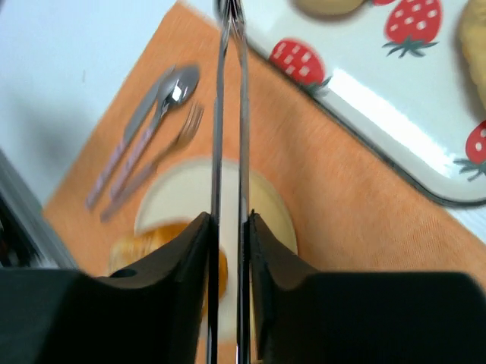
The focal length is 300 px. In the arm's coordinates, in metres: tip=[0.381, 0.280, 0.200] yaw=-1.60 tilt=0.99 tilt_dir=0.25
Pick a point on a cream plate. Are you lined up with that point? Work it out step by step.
Cream plate: pixel (179, 195)
Where the gripper would land if lowered straight down: (300, 210)
Error right in the picture ≈ -0.147 m
Error up in the picture ≈ 0.016 m
Picture right, in the arm's axes = (cos(yaw), sin(yaw)) = (cos(-1.60), sin(-1.60)) = (-0.029, -1.000)
Picture up, in the arm's axes = (-sin(yaw), cos(yaw)) = (1.000, -0.029)
Move = error right * picture right + error up * picture up = -0.147 * (-0.029, -1.000) + 0.016 * (1.000, -0.029) = (0.020, 0.147) m
New position = tip + move = (0.381, 0.280) + (0.020, 0.147) = (0.401, 0.427) m
Length of the move = sqrt(0.020^2 + 0.147^2) = 0.148 m
Lined up (within 0.02 m)? 0.148 >= 0.02, so no
